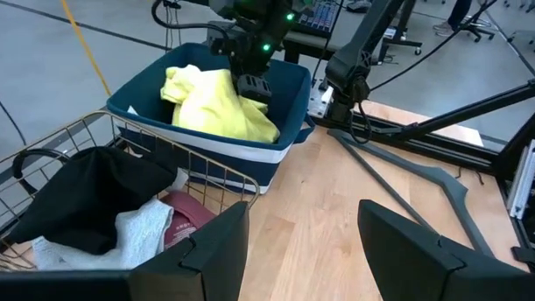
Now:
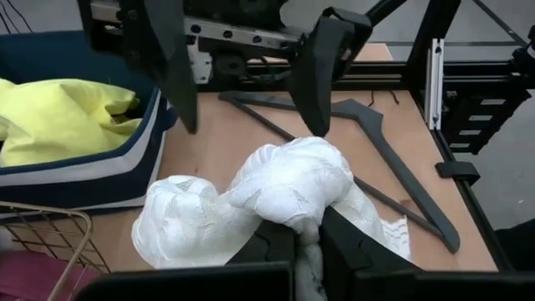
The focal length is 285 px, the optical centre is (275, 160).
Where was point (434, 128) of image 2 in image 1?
[515, 216]
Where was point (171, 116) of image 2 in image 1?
[304, 135]
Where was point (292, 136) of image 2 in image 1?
[384, 181]
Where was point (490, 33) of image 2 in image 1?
out of view
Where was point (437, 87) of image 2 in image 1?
[526, 182]
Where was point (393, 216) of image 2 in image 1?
hidden
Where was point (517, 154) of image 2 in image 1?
out of view
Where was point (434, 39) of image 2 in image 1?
[534, 140]
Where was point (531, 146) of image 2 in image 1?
out of view
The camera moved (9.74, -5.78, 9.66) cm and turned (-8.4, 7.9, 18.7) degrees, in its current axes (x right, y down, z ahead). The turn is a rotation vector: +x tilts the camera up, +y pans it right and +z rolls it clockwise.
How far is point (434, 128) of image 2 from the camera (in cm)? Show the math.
Same point in image 1: (515, 216)
Lens distortion: small
With the camera's turn undone = (515, 216) rotated by (8.4, -7.9, -18.7) degrees = (453, 105)
Disparity in y = 105 − 128 = -23 px
Pixels from centre = 105 − 160 = -55 px
Depth = (focal length × move down − pixels from centre × move ahead) ÷ disparity = (285 × (-5.78) − (-55) × 9.66) ÷ (-23) = (-1647.3 − (-531.3)) ÷ (-23) = -1116 ÷ (-23) = 48.5 cm
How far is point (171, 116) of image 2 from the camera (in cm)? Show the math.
Same point in image 1: (304, 135)
Lens distortion: small
With the camera's turn undone = (304, 135) rotated by (8.4, -7.9, -18.7) degrees = (249, 91)
Disparity in x = 249 − 171 = 78 px
Pixels from centre = 249 − 275 = -26 px
Depth = (focal length × move right − pixels from centre × move ahead) ÷ disparity = (285 × 9.74 − (-26) × 9.66) ÷ 78 = (2775.9 − (-251.16)) ÷ 78 = 3027.06 ÷ 78 = 38.8 cm
